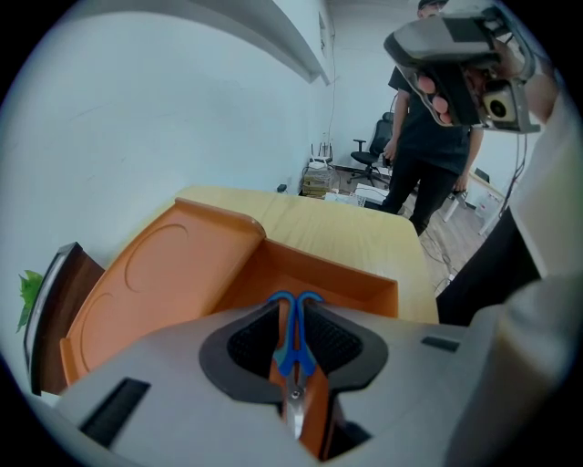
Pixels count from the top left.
> depth of point <386, 173>
Roughly is fine. Say it as you would aloud.
Two thousand sixty-eight millimetres
> Say the depth of point <379, 117>. Roughly is fine. Say it as you would aloud.
One thousand six hundred eighteen millimetres
> What distance is point <383, 204> from the camera at? Roughly is fine. Say it as you would aloud.
Nine hundred fifty-five millimetres
> Could you check which is nearer to the camera, point <372, 203> or point <268, 223>?
Point <268, 223>
> So how far away from us is point <271, 145> in this picture? Roughly is fine. Say it as you would aloud.
Eight hundred six millimetres
> Let me know the depth of point <186, 282>. Roughly is fine. Say it as you would aloud.
Eighty-nine millimetres
> I'm wondering how far point <271, 145> is from point <386, 173>. Roughly is fine. Say it as you would aloud.
Two thousand two hundred eighty-two millimetres
